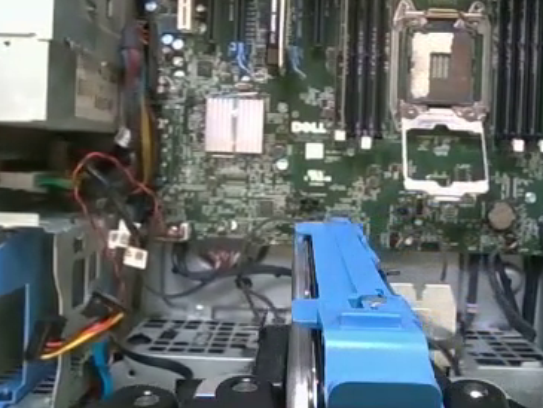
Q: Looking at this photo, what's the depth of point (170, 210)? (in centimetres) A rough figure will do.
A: 46 cm
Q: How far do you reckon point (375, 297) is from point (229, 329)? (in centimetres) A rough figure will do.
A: 35 cm
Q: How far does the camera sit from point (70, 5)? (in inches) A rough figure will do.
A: 13 in
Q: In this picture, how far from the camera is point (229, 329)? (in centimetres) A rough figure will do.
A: 45 cm
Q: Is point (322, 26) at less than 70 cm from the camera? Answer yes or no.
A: Yes
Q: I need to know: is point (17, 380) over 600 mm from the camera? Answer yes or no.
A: No
